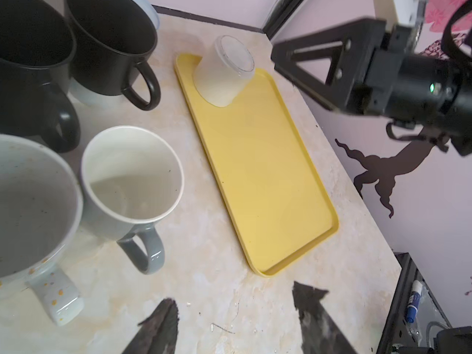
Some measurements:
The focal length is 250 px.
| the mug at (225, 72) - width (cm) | 8.3 |
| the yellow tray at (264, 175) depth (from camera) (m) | 0.453 |
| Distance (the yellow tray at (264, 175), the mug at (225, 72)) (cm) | 17.9 |
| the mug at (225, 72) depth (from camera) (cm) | 39.4 |
